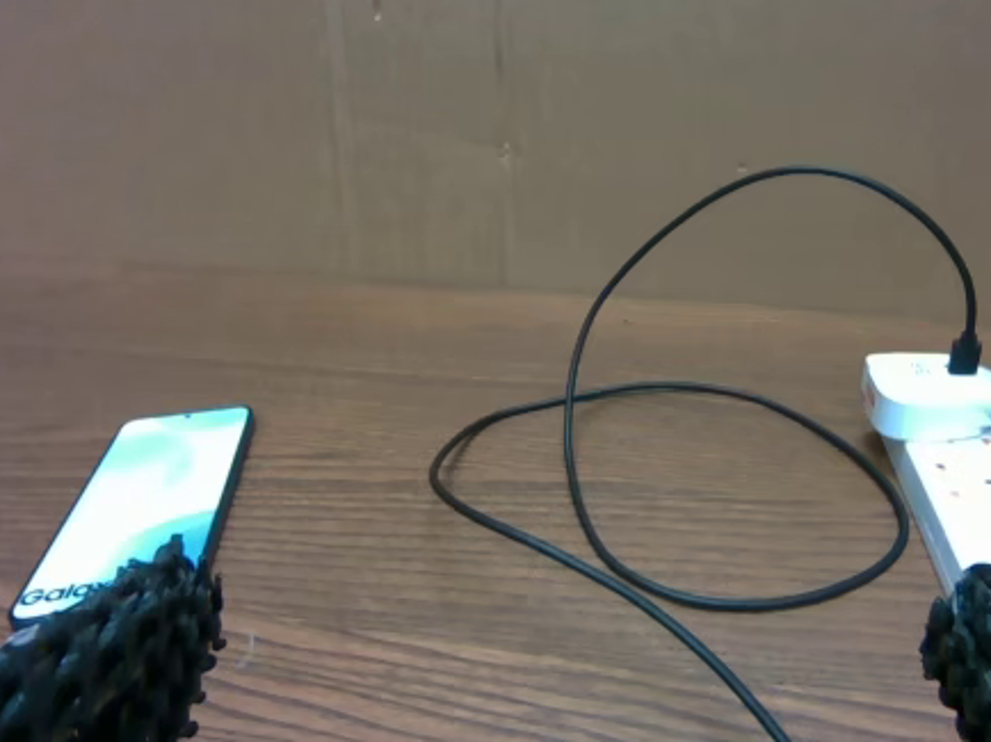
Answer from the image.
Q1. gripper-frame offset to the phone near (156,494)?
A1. left: 9.0 inches, down: 6.5 inches, forward: 9.3 inches

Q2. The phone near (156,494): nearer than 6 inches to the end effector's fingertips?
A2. no

